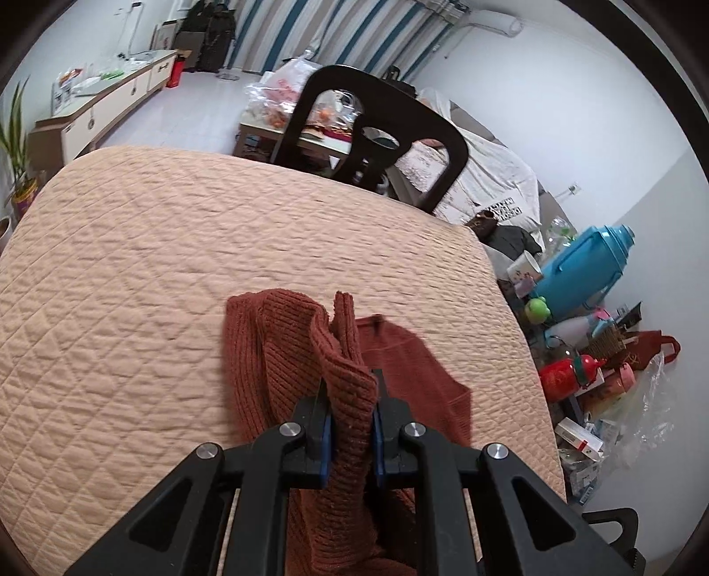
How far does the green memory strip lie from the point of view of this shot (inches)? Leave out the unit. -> Not in the image.
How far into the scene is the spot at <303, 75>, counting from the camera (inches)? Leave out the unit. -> 35.4
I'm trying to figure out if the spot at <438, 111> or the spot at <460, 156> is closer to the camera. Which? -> spot at <460, 156>
